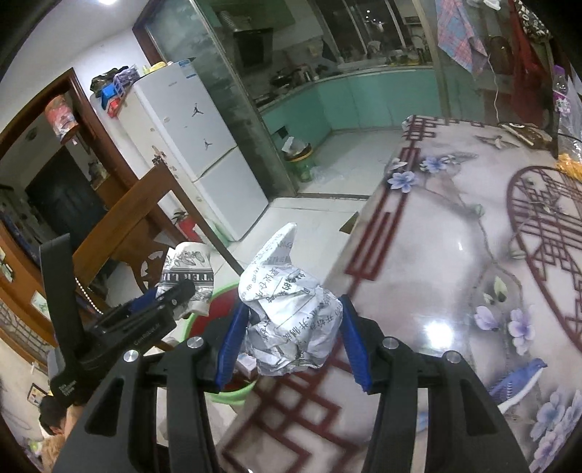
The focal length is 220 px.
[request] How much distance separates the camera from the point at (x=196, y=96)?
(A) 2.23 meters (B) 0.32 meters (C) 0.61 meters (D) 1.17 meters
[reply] D
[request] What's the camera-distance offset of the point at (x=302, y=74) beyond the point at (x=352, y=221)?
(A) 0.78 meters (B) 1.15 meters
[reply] B
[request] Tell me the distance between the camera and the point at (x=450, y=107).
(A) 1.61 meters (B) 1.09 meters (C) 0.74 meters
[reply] C
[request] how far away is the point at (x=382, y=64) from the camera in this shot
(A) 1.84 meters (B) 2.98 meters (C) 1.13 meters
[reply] A
